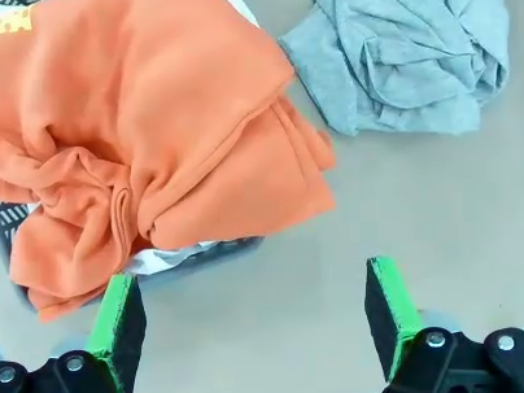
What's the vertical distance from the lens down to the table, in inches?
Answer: Around 18.6 inches.
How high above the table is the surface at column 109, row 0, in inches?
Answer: Around 7.4 inches.
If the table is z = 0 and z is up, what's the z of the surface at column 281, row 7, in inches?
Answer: Around 0.0 inches.
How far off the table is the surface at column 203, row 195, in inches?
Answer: Around 6.6 inches.
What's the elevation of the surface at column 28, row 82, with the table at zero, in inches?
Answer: Around 6.7 inches.
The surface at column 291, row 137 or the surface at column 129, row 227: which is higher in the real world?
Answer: The surface at column 291, row 137.
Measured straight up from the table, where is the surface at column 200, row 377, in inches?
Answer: Around 0.0 inches.
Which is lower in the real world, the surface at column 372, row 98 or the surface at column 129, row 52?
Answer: The surface at column 372, row 98.
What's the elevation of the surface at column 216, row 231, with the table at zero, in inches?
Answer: Around 6.0 inches.
